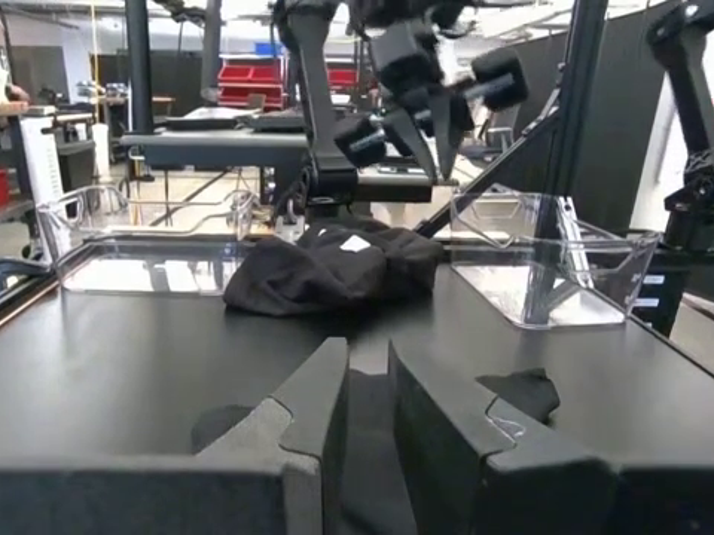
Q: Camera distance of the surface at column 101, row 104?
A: 3.870 meters.
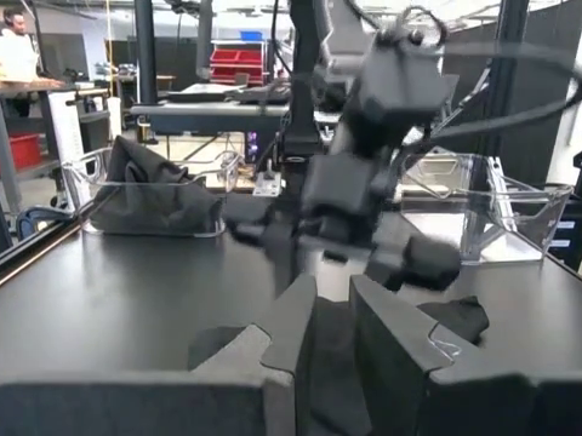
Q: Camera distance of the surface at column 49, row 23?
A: 3.791 meters.
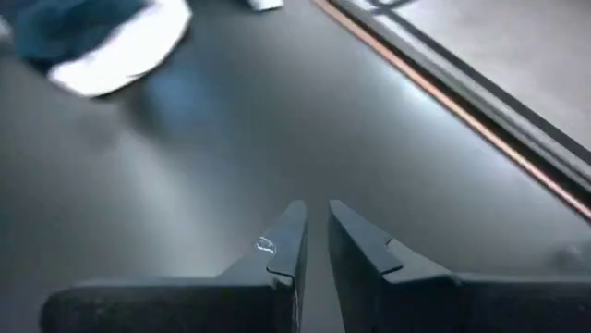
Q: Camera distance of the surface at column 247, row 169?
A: 0.341 meters.
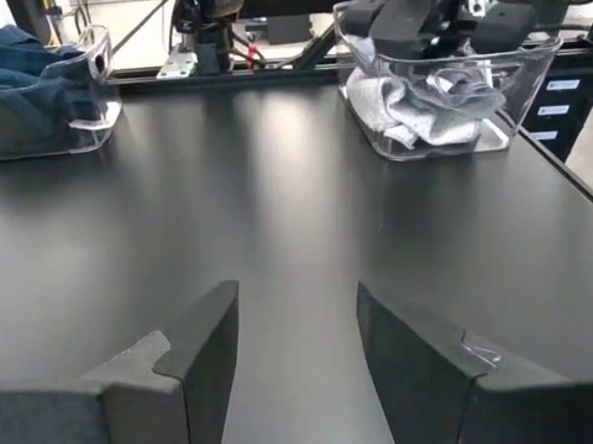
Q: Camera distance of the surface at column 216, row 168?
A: 0.453 meters.
